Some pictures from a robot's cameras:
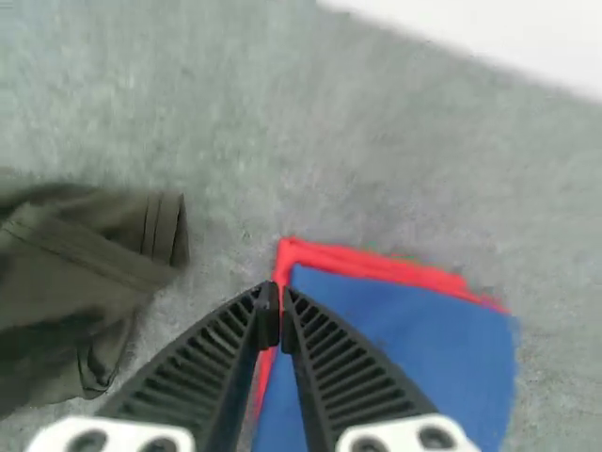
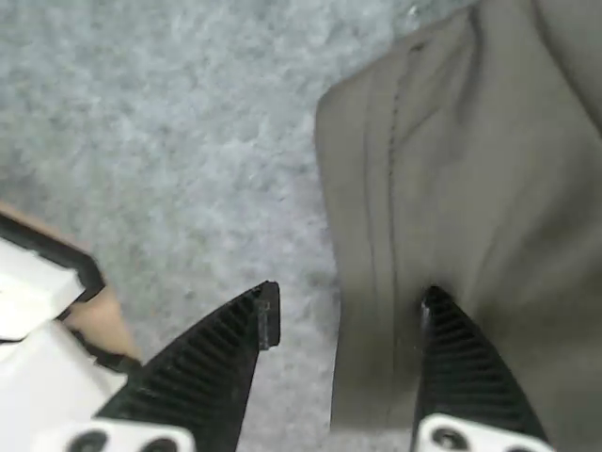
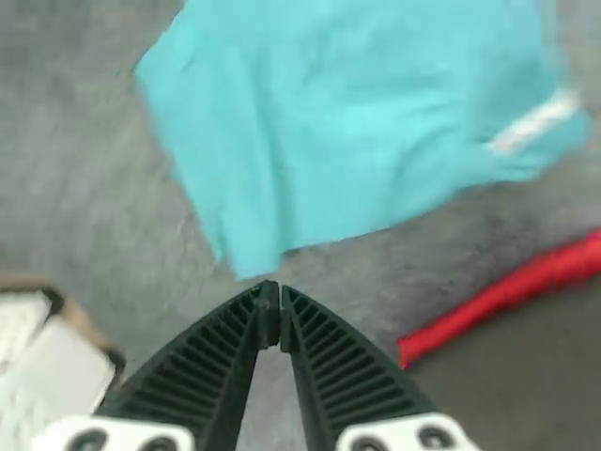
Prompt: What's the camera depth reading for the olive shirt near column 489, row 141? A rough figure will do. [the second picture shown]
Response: 10 centimeters

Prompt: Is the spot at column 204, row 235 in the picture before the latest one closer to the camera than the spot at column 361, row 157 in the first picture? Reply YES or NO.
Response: YES

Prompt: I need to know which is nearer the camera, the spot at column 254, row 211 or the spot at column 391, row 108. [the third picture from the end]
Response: The spot at column 254, row 211

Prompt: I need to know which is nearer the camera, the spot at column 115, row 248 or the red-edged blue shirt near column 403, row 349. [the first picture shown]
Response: The spot at column 115, row 248

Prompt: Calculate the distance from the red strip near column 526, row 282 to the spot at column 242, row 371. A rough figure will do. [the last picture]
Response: 21 centimeters

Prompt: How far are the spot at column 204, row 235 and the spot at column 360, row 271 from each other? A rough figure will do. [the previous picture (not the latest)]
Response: 5 centimeters

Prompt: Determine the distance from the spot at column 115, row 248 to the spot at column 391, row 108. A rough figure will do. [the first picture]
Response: 24 centimeters

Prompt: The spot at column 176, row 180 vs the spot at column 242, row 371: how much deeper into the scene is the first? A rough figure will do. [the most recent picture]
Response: 12 centimeters

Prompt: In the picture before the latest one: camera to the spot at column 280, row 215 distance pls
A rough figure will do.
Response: 12 centimeters

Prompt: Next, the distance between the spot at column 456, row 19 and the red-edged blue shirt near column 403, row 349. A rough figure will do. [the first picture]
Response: 29 centimeters

